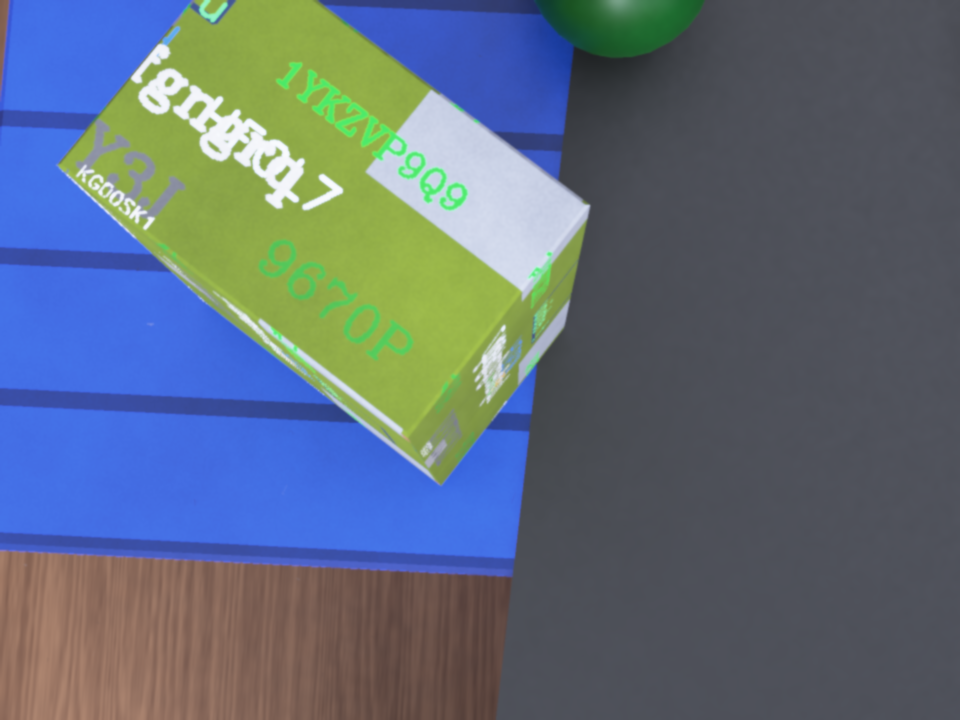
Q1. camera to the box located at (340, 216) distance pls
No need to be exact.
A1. The depth is 35 cm.

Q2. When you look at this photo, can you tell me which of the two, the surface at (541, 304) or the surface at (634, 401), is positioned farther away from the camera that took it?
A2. Farther: the surface at (634, 401)

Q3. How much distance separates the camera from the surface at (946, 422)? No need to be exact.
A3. Close to 51 cm.

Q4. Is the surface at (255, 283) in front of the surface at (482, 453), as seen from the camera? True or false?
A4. true

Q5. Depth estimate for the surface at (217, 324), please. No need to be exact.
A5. 52 cm or so.

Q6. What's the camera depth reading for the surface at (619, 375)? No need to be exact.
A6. I'd say 51 cm.

